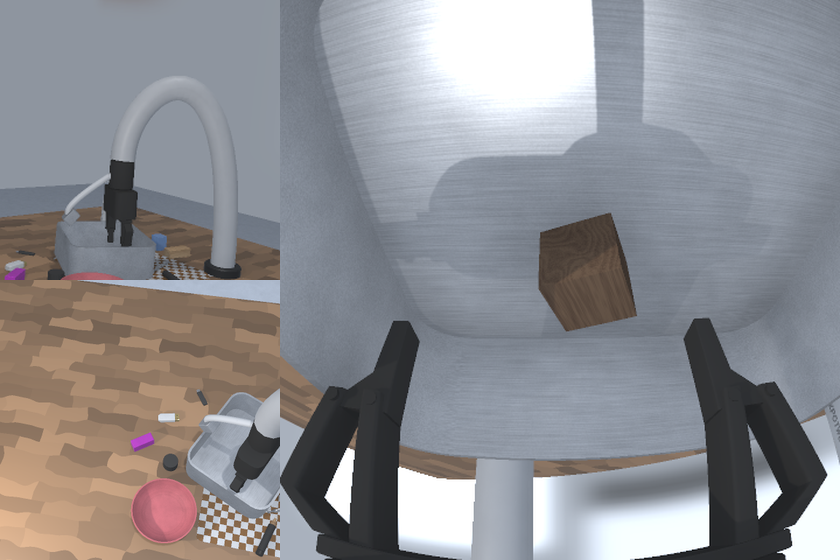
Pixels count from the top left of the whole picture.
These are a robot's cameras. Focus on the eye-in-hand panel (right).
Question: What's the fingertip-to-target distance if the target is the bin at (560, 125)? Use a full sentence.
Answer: Measured at the fingertips, my distance to the bin at (560, 125) is 7.1 centimetres.

